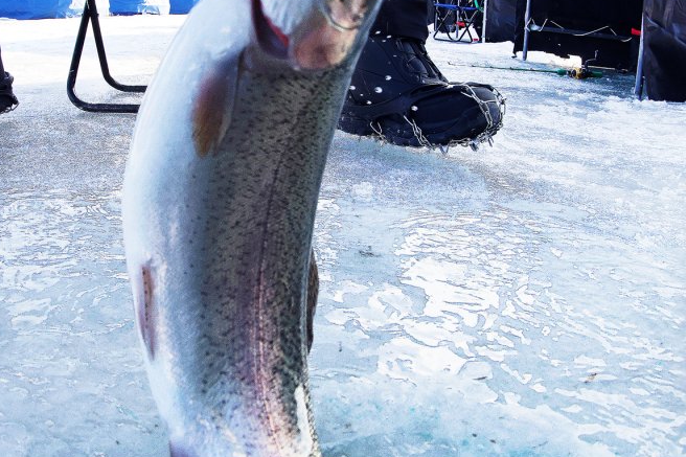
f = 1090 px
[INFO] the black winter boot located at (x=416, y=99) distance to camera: 1764 mm
